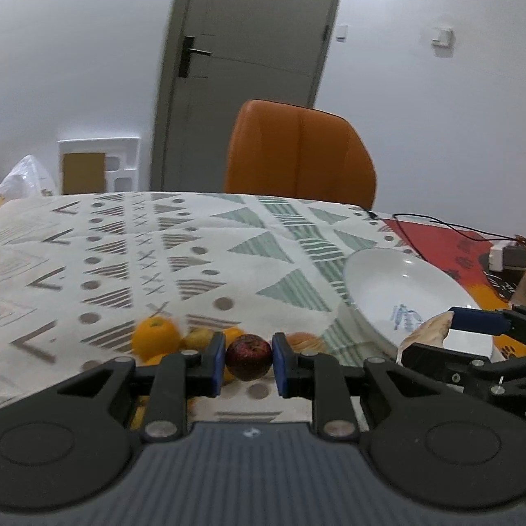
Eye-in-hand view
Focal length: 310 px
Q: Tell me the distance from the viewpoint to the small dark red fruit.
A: 0.127 m.
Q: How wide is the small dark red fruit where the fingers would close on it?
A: 0.020 m.
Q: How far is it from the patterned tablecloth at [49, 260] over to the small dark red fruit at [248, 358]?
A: 0.286 m.
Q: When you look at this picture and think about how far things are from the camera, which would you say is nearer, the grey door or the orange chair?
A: The orange chair.
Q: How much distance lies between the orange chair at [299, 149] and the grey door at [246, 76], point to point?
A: 0.956 m.
